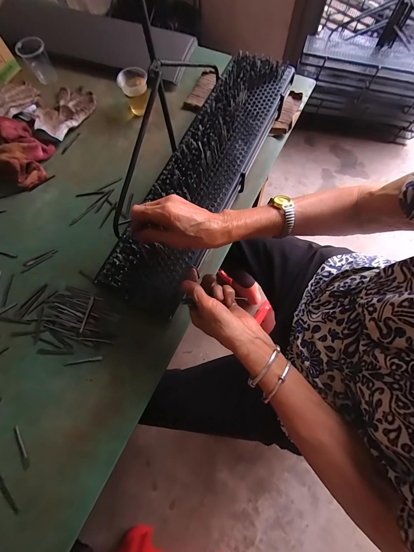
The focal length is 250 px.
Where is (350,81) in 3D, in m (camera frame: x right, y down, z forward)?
(0.630, -0.856, 1.097)

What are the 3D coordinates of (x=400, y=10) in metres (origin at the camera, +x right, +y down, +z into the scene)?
(0.760, -1.043, 0.980)

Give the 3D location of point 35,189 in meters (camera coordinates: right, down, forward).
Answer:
(-0.387, -0.195, 0.562)

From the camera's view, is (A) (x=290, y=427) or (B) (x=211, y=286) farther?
(B) (x=211, y=286)

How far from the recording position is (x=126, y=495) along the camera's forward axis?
0.812 metres

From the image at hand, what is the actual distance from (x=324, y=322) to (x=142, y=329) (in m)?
0.305

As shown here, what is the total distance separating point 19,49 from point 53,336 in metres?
0.706

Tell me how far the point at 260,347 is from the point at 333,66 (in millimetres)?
1320

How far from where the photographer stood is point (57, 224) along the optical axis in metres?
0.537

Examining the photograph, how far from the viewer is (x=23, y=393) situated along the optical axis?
1.396 feet

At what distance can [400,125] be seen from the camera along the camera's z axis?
1221mm

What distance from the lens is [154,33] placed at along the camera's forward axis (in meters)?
0.672

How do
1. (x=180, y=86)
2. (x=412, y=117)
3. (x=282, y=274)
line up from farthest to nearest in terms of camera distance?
(x=412, y=117), (x=180, y=86), (x=282, y=274)

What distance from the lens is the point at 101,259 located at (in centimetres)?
50.8

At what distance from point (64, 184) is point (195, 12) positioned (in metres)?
1.042

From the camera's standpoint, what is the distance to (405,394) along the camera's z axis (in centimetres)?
23.8

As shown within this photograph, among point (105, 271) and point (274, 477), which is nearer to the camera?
point (105, 271)

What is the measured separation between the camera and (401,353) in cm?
26.1

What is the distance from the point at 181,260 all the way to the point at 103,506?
85.4cm

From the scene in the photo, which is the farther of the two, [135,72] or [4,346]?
[135,72]

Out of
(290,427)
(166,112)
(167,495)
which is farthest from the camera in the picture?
(167,495)

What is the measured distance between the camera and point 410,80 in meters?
1.031

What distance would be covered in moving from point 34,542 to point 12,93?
0.920 metres
